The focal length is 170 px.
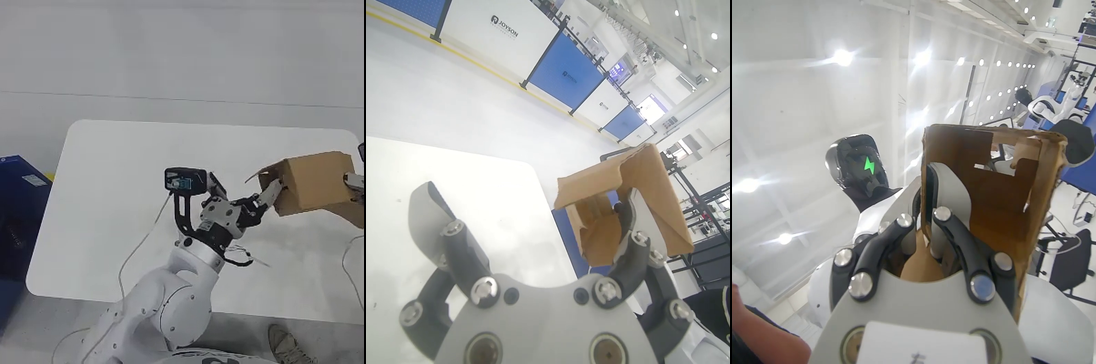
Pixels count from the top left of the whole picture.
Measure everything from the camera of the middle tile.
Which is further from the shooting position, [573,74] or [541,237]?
[573,74]

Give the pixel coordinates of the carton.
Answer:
[644,175]

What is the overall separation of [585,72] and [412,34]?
274.5 centimetres

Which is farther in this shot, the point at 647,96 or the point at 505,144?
the point at 647,96

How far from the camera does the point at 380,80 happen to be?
1.242m

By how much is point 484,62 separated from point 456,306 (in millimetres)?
3172

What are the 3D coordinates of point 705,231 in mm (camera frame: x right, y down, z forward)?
(4730, 1493, 4631)

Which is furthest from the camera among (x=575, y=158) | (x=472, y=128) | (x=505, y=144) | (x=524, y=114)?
(x=575, y=158)

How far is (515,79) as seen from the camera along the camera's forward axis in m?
2.919

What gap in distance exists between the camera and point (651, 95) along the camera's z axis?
19.456 feet

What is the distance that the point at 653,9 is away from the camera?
448.8cm

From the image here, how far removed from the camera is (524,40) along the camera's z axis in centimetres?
241.0

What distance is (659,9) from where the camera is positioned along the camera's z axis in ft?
14.136

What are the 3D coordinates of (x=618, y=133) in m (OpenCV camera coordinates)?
(2.260, -1.571, 5.260)

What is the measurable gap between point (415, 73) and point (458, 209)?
190.1 centimetres

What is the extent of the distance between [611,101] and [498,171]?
4.286m

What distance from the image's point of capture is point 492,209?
507 millimetres

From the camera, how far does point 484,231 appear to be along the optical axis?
1.488 ft

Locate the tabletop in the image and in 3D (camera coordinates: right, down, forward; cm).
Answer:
(438,165), at (-31.8, -4.7, 47.2)
